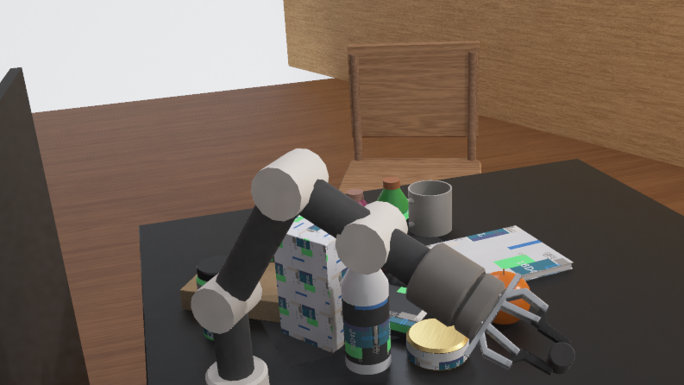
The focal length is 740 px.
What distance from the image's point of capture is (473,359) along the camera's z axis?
3.336 ft

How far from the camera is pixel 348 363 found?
100.9 cm

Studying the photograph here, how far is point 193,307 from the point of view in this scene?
908 mm

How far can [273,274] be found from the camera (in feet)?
3.949

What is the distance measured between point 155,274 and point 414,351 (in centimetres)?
53.0

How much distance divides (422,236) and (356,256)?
58.6cm

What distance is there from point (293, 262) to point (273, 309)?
125mm

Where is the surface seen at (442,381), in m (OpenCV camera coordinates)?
(0.132, 0.248, 0.974)

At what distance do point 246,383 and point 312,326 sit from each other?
15.3cm

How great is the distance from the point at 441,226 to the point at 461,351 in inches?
16.48

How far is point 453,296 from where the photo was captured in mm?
767

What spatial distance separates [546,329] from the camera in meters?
0.763

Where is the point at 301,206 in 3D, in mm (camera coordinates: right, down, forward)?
(-43, 15, 790)

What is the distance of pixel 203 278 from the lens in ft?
3.461

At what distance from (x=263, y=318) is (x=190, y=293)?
0.126m

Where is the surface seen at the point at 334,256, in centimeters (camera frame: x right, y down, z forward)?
(-1.0, 8.7, 100.7)

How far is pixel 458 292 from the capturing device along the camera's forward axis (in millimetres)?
766

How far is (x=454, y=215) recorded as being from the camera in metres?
1.476

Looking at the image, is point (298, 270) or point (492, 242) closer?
point (298, 270)
